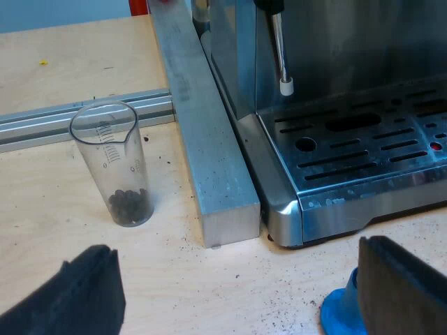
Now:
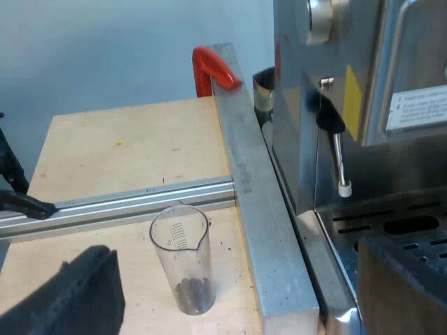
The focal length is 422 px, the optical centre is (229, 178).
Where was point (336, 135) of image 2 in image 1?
[275, 17]
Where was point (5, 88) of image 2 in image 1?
out of view
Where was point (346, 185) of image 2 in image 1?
[287, 81]
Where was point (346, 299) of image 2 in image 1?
[287, 193]
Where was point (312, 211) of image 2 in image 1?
[253, 114]
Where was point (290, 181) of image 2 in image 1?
[230, 85]
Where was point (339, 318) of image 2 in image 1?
[280, 211]
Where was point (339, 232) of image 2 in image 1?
[281, 132]
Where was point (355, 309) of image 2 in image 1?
[296, 201]
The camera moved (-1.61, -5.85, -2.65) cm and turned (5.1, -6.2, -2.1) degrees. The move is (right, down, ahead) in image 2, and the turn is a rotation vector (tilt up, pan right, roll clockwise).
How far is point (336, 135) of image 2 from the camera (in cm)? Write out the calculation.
Match in image 1: (275, 17)
Lens distortion: small
With the camera's turn undone = (275, 17) rotated by (-5.1, 6.2, 2.1) degrees = (325, 59)
Disparity in y = 59 - 135 = -76 px
Pixels from centre = 59 - 178 = -119 px
Depth = (focal length * move down - pixels from centre * move ahead) / disparity = (422 * (-5.85) - (-119) * (-2.65)) / (-76) = (-2468.7 - 315.35) / (-76) = -2784.05 / (-76) = 36.6 cm
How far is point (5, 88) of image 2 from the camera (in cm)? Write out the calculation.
Match in image 1: out of view, so can't triangulate
Depth ~ 118.2 cm
